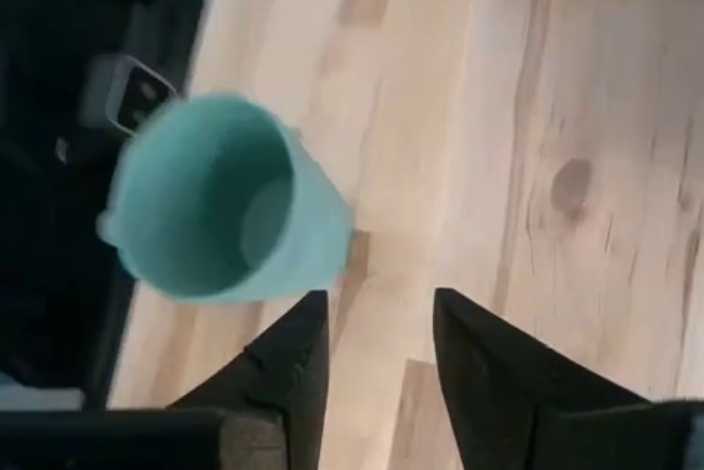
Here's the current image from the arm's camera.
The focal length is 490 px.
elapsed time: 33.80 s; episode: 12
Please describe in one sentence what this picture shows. A teal cup is seen near the edge of a light wooden surface, with the two dark fingers of a gripper in the foreground.
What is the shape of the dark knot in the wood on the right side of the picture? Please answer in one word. Oval
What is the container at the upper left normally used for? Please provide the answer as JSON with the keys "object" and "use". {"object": "cup", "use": "holding beverages for drinking"}
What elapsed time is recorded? 33.80 s
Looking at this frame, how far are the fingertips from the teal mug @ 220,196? 0.176 meters.
